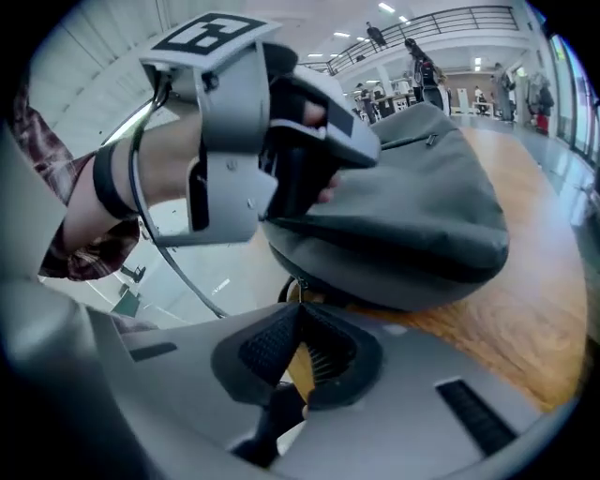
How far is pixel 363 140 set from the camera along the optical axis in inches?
4.66

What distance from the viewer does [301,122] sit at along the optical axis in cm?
10.3

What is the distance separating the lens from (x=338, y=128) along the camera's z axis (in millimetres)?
108

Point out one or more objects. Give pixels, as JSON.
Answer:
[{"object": "bag", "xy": [412, 205]}]

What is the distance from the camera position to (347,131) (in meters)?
0.111
